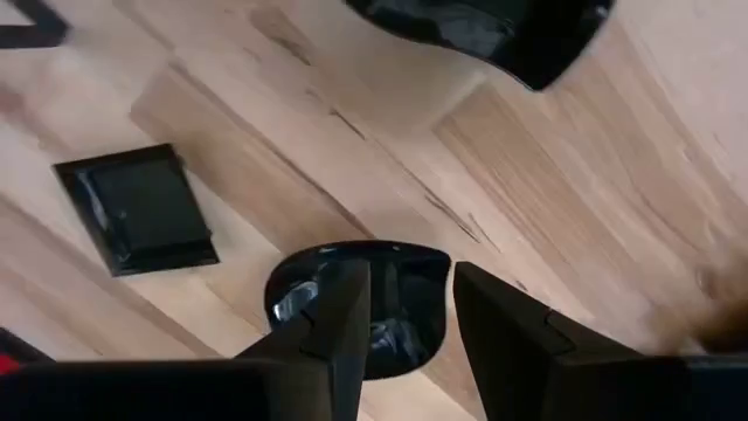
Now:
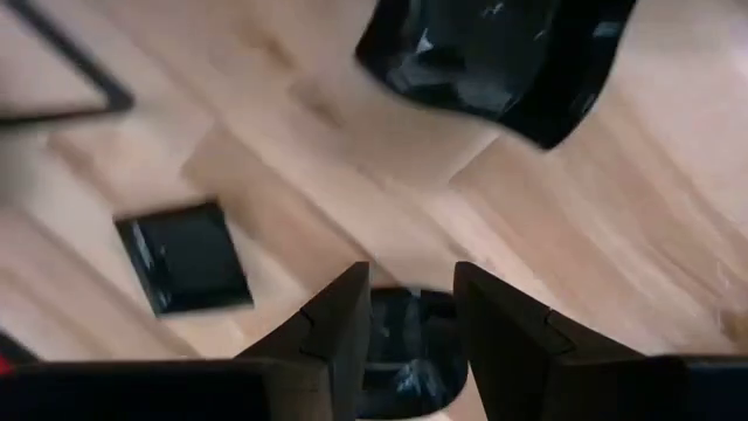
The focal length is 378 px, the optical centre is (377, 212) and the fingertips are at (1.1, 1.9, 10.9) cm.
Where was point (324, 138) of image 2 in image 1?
[292, 78]
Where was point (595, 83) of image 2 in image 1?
[594, 19]
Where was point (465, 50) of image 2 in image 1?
out of view
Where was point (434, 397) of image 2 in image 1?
[410, 356]
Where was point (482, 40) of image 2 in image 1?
out of view
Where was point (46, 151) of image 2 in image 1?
out of view
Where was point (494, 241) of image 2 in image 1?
[477, 195]
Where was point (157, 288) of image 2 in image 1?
[110, 242]
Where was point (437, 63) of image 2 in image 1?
out of view
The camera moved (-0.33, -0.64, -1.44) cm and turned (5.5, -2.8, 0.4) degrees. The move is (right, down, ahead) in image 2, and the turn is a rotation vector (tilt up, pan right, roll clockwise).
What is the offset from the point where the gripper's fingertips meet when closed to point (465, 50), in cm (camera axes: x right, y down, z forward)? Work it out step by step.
Same point in image 1: out of view, so can't triangulate
Depth ≈ 13.6 cm
Right of the camera = (x - centre x) * depth / focal length = (465 - 377) * 13.6 / 378 = 3.2 cm
Down from the camera = (y - centre y) * depth / focal length = (50 - 212) * 13.6 / 378 = -5.8 cm
Offset = (right, down, depth) - fingertips = (3.2, -5.8, 13.6) - (1.1, 1.9, 10.9) = (2.1, -7.7, 2.7) cm
Would the fingertips close on that exact spot? no
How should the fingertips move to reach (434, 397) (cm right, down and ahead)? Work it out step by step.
Same point in image 1: (410, 356)
Lens distortion: small
Without the rotation = (410, 356) rotated by (-5.5, 2.8, -0.4) degrees = (432, 400)
Disparity in y = 400 - 397 = 3 px, too small to triangulate
Depth ≈ 21.9 cm
Right of the camera = (x - centre x) * depth / focal length = (434 - 377) * 21.9 / 378 = 3.3 cm
Down from the camera = (y - centre y) * depth / focal length = (397 - 212) * 21.9 / 378 = 10.7 cm
Offset = (right, down, depth) - fingertips = (3.3, 10.7, 21.9) - (1.1, 1.9, 10.9) = (2.2, 8.8, 11.0) cm
Would the fingertips close on that exact spot? no
